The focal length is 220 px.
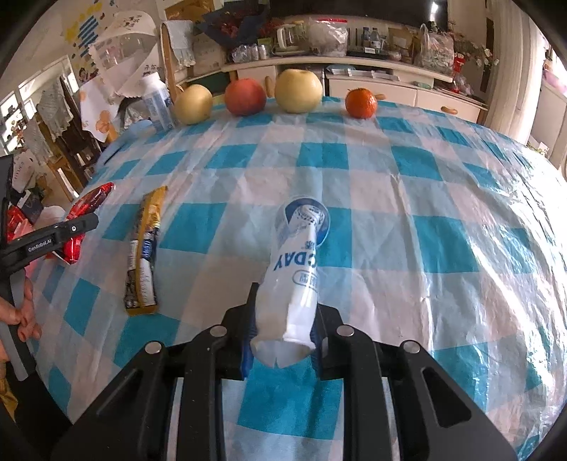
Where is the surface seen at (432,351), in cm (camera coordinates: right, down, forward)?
(9.2, 7.3, 9.9)

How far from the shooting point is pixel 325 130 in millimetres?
269

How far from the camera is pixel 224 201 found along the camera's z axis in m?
0.201

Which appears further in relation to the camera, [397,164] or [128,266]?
[397,164]

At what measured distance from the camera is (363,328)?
11.8 centimetres

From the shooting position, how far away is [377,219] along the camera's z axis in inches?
6.60

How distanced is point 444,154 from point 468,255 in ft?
0.533

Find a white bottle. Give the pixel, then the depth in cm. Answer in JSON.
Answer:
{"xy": [158, 103], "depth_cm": 31.9}

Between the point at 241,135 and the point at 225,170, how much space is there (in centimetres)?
8.6

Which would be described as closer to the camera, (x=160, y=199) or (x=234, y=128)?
(x=160, y=199)

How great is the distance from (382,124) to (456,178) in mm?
141

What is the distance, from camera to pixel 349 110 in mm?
292

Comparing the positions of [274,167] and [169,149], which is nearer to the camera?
[274,167]

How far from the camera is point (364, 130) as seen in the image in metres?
0.264

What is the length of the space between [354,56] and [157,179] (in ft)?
4.278

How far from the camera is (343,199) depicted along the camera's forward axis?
0.606ft

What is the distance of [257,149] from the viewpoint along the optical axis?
0.254 meters

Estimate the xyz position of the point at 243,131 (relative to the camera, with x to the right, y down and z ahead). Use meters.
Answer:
(-0.063, -0.154, 0.294)
